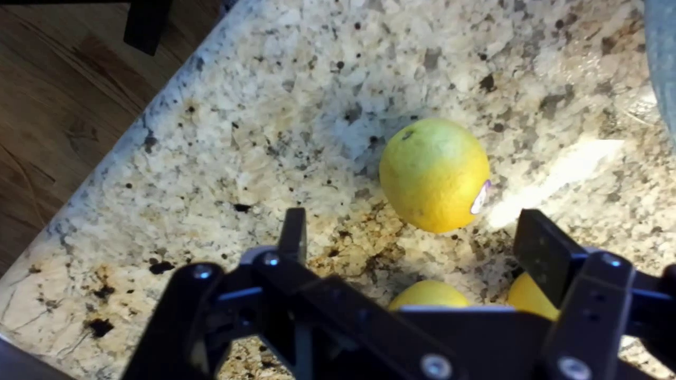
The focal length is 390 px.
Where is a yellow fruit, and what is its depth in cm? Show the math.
Position in the image: (435, 182)
Endpoints: (384, 150), (484, 198)
Apparent span = sqrt((484 - 384)**2 + (198 - 150)**2) = 111 px
Actual span ~ 5.5 cm
Distance = focal length * actual span / apparent span = 390 * 5.5 / 111 = 19.3 cm
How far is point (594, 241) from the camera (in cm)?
26.7
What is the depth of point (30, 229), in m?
1.271
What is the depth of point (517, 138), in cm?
23.3
